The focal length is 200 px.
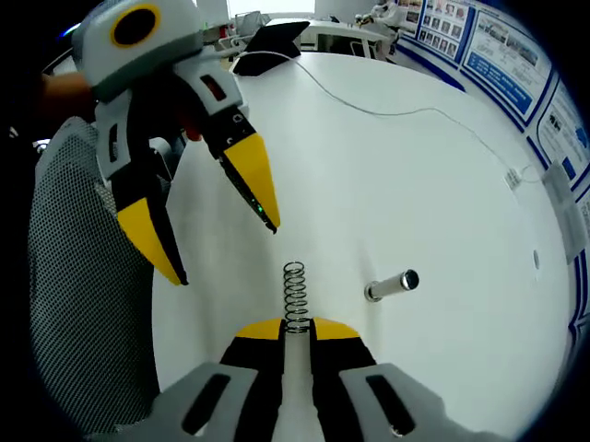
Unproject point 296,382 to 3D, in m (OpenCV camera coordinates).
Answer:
(-0.002, 0.118, 0.114)

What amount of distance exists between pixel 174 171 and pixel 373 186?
236mm

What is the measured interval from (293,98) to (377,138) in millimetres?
148

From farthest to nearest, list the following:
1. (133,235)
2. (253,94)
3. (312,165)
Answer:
(253,94) > (312,165) > (133,235)

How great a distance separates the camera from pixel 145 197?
2.80 inches

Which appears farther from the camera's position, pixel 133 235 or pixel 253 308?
pixel 253 308

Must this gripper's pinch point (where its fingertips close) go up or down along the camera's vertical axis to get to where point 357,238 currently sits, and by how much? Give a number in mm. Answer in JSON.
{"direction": "up", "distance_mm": 52}

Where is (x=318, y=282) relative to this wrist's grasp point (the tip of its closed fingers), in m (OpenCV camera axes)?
(0.012, -0.019, 0.024)

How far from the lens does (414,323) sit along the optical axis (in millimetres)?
131

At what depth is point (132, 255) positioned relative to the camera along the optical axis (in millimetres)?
148

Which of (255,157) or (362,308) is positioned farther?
(362,308)

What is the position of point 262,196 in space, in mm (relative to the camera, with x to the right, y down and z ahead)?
(-17, -15, 92)

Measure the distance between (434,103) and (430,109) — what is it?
60 mm

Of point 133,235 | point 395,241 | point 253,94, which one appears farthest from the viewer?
point 253,94

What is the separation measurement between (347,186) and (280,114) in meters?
0.149

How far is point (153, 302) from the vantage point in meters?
0.136

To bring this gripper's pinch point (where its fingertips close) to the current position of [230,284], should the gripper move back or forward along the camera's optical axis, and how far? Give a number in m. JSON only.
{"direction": "forward", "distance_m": 0.021}

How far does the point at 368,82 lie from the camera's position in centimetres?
31.2

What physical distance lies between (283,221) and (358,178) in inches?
3.59

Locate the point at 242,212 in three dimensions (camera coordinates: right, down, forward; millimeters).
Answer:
(-51, -14, 174)

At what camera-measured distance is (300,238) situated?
6.46 inches

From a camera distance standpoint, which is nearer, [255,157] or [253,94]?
[255,157]

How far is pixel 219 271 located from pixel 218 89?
0.135 meters

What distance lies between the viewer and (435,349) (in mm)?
119

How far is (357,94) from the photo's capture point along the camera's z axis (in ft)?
0.916

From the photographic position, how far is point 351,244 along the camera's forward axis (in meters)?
0.162

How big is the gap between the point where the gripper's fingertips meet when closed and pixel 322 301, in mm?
23
